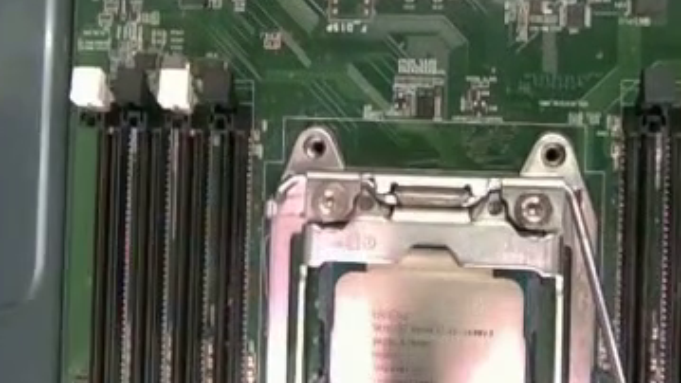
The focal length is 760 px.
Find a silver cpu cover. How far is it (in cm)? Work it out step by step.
Position in the image: (416, 279)
Endpoints: (267, 317), (595, 325)
Size in the image = √((595 − 267)² + (325 − 317)²) = 328 px
Real size ≈ 7.6 cm
Depth = focal length × real size / size in the image = 760 × 7.6 / 328 = 17.6 cm
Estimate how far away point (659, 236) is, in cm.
16.9
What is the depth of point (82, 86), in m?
0.168
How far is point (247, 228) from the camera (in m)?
0.181
